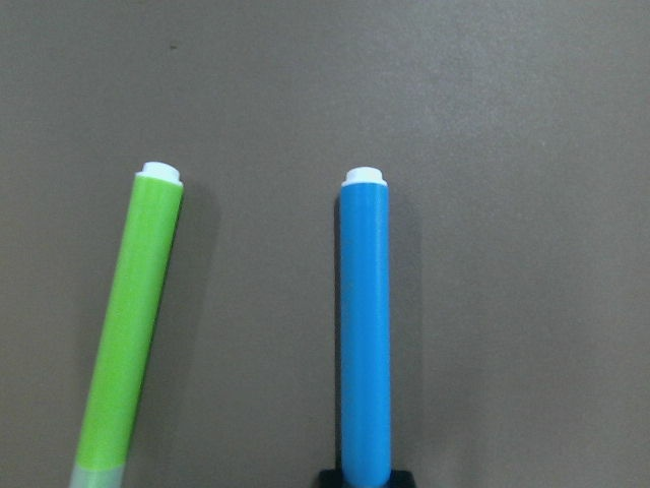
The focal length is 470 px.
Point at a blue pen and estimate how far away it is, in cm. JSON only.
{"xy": [364, 192], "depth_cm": 14.9}
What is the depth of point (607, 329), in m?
0.157
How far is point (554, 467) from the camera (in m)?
0.153
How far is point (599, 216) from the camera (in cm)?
16.1
